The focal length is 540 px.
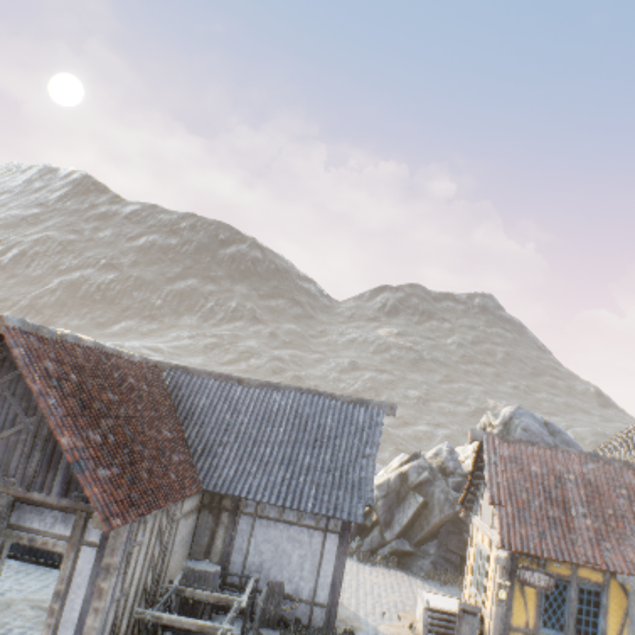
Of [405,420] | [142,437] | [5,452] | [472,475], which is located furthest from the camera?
[405,420]

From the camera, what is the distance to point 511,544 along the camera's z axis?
14.6 meters

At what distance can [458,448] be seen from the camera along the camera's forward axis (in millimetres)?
26467

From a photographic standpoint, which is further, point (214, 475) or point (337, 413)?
point (337, 413)

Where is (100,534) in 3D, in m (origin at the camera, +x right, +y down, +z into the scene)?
(-3.89, 3.91, 10.29)

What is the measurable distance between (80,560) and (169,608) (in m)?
3.60

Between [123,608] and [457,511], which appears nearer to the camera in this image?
[123,608]

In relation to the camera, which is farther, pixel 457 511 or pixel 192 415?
pixel 457 511

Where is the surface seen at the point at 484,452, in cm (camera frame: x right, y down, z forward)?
(524, 418, 1687)

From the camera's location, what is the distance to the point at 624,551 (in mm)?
14681

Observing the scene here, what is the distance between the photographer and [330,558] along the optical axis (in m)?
14.9

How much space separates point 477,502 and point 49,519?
13.3m

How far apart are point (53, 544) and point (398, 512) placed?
16777 mm

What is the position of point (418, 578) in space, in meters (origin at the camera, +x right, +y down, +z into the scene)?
(4.03, 10.17, 21.69)

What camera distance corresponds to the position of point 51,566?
15.8m

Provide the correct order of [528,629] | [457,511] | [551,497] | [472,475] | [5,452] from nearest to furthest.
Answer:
[5,452] < [528,629] < [551,497] < [472,475] < [457,511]

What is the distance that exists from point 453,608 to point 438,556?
6819 mm

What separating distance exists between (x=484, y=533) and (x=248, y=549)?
7.15 m

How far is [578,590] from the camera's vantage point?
1455cm

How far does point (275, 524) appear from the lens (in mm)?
15187

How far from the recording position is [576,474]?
16.4m

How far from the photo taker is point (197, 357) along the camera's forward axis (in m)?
80.1

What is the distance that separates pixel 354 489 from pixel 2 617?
8.32 m
